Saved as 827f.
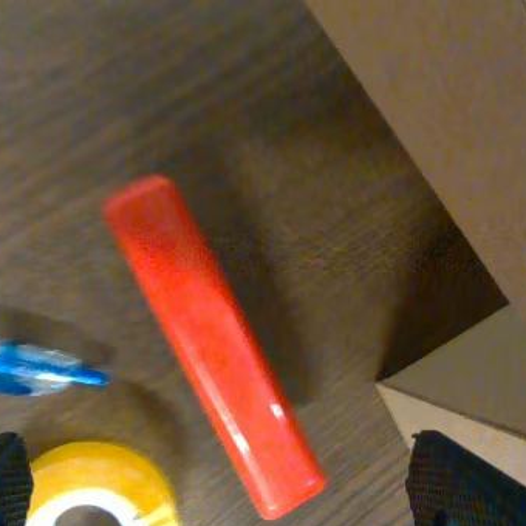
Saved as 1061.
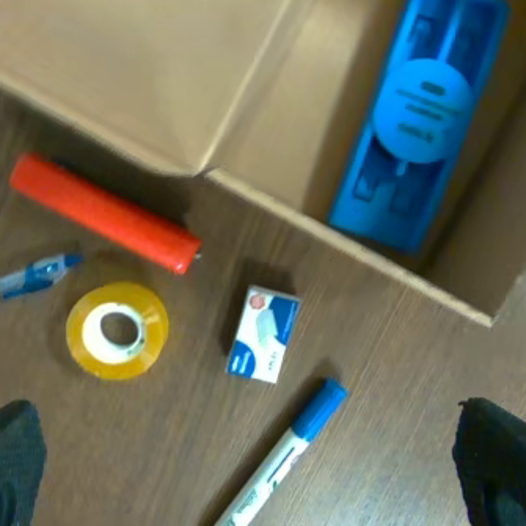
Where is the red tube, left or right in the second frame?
left

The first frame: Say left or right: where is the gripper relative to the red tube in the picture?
right

